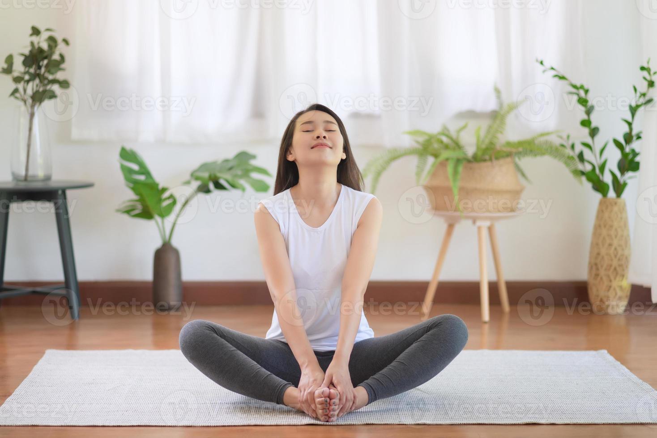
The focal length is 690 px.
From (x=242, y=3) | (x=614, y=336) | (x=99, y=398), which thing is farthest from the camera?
(x=242, y=3)

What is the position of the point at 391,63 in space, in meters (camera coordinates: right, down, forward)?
(0.26, -0.65, 2.86)

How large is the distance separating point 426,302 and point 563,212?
2.45 ft

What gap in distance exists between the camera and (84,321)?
264cm

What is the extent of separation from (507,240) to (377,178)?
0.72m

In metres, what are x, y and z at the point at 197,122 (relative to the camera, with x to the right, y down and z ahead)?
(-0.55, -0.40, 2.89)

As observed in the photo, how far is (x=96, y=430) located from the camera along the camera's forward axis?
1491 mm

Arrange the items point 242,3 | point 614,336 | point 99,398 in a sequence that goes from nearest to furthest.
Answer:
point 99,398 < point 614,336 < point 242,3

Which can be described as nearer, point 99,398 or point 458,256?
point 99,398

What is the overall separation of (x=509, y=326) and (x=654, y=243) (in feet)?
2.05

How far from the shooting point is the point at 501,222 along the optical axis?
297 centimetres

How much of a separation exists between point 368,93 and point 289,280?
4.62 ft

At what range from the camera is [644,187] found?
269 cm

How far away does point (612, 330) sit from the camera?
2.49 metres

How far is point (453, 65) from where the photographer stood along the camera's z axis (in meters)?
2.86

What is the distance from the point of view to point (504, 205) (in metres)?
2.58

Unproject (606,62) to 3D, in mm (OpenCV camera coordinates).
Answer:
(1171, -660, 2902)

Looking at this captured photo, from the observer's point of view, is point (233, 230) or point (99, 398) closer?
point (99, 398)

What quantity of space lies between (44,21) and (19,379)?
1.64 metres

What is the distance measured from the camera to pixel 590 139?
2914mm

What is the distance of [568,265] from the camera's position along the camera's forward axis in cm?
297

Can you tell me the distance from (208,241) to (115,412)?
1432mm
